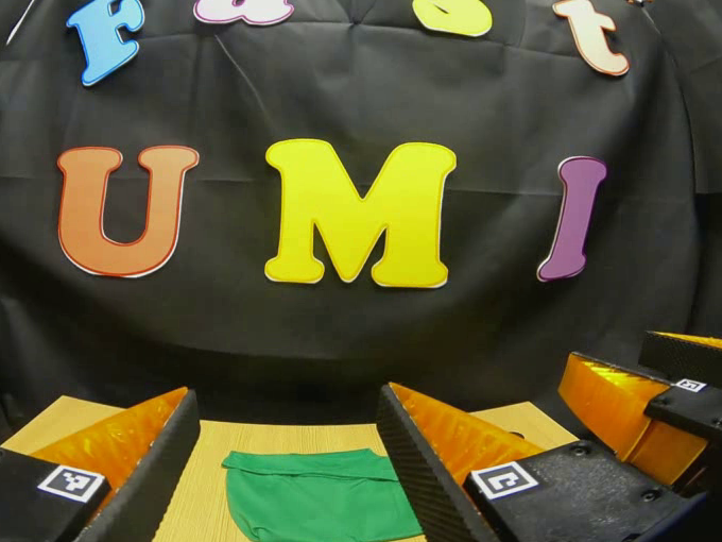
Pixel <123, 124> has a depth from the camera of 47.9 cm.
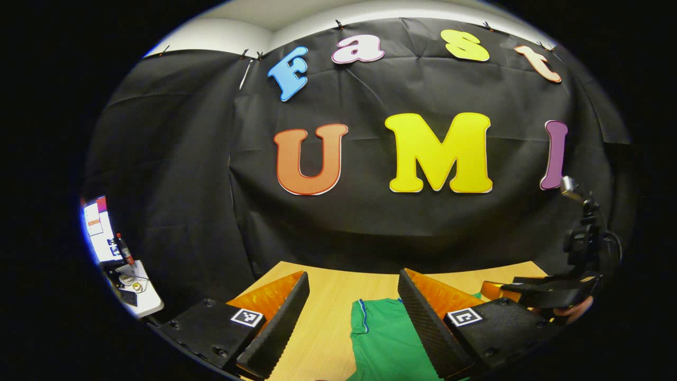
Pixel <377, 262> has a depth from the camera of 55.9 cm.
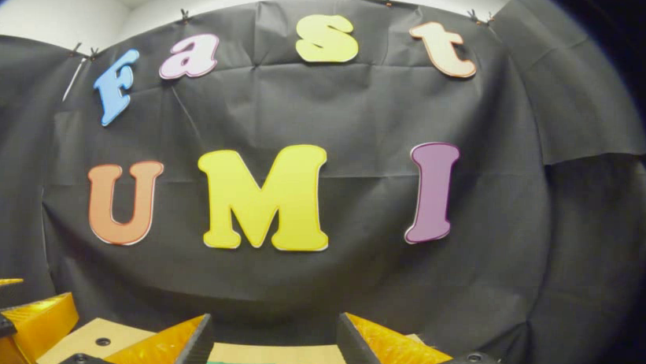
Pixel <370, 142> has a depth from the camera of 67.4 cm.
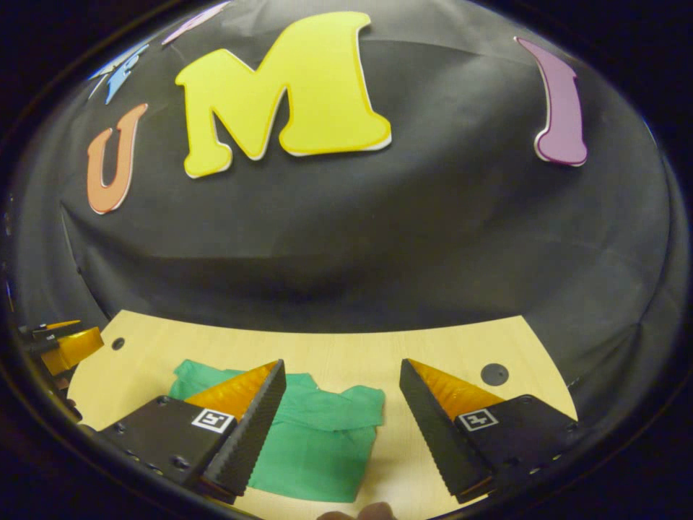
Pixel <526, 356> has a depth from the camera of 30.7 cm.
